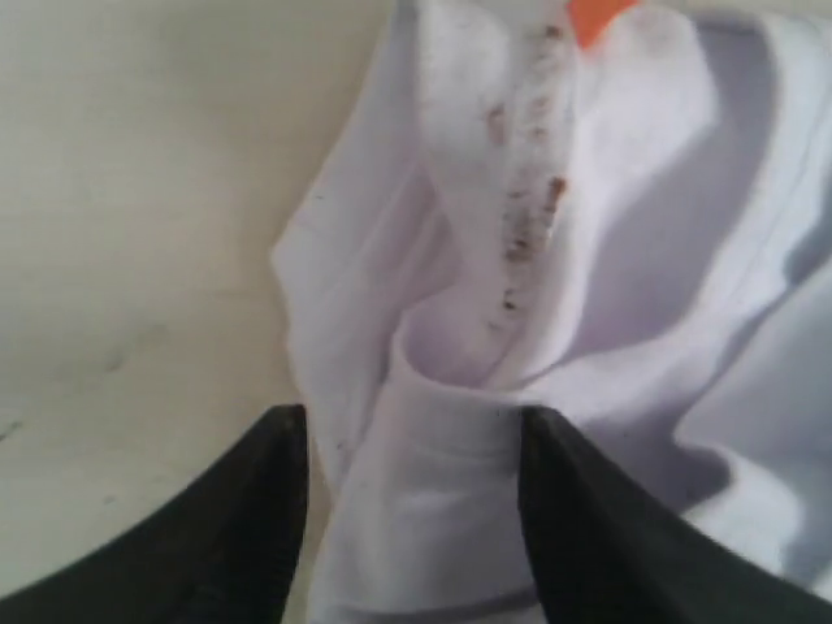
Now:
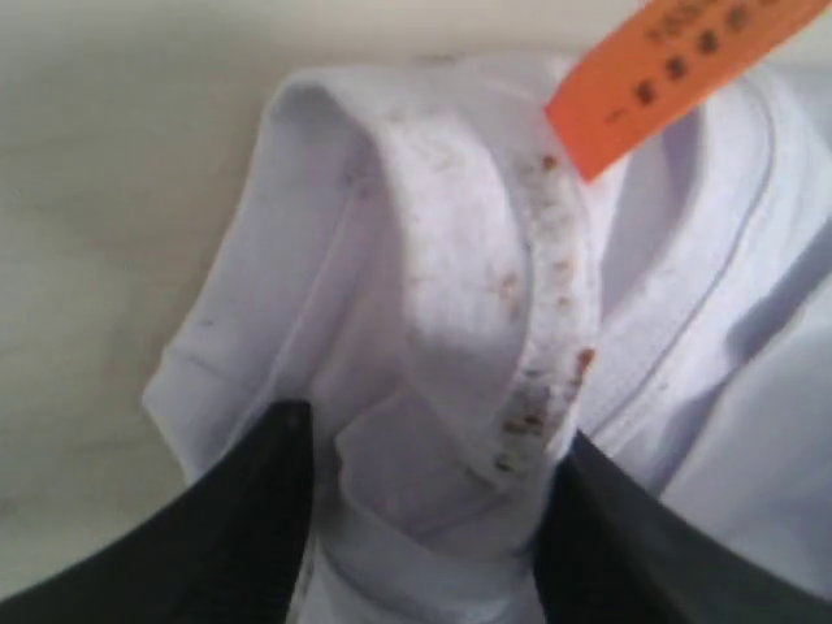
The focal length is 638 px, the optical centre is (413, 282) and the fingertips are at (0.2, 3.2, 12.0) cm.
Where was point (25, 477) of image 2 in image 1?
[164, 306]
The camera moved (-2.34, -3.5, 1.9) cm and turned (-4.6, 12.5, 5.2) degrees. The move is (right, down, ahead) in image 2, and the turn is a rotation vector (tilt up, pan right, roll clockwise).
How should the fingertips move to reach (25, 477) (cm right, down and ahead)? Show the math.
In image 1: (164, 306)
Lens distortion: small
With the camera's turn undone = (164, 306) rotated by (4.6, -12.5, -5.2) degrees = (-12, 286)
Parallax in y = 286 - 477 = -191 px
Pixels from centre = 286 - 282 = 4 px
Depth = (focal length * move down - pixels from centre * move ahead) / parallax = (638 * (-3.5) - 4 * 1.9) / (-191) = (-2233 - 7.6) / (-191) = -2240.6 / (-191) = 11.7 cm
Right of the camera = (x - centre x) * depth / focal length = (25 - 413) * 11.7 / 638 = -7.1 cm
Down from the camera = (y - centre y) * depth / focal length = (477 - 282) * 11.7 / 638 = 3.6 cm
Offset = (right, down, depth) - fingertips = (-7.1, 3.6, 11.7) - (0.2, 3.2, 12.0) = (-7.3, 0.4, -0.3) cm
Would closing now pinch that exact spot? no
